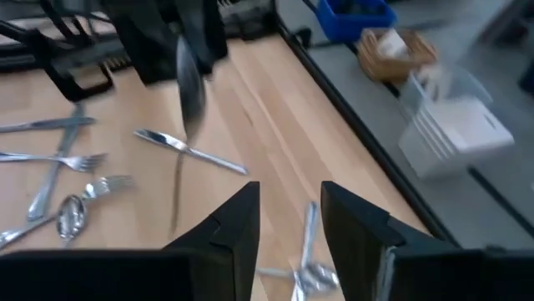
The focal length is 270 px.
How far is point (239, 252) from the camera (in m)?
0.065
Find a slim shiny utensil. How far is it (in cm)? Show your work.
Pixel: (162, 139)
Edge pixels: (137, 130), (246, 169)
Size in pixels = √((246 - 137)² + (169 - 130)²) = 116 px
True size ≈ 21.3 cm
Depth = focal length × true size / size in pixels = 270 × 21.3 / 116 = 49.6 cm
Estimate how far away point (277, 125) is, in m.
0.543
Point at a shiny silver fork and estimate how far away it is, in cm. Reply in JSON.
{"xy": [112, 184], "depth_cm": 42.8}
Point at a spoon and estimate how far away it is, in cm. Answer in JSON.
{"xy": [71, 221], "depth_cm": 38.5}
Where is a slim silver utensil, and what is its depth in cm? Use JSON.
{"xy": [82, 163], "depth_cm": 44.2}
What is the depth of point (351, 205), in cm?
8.2
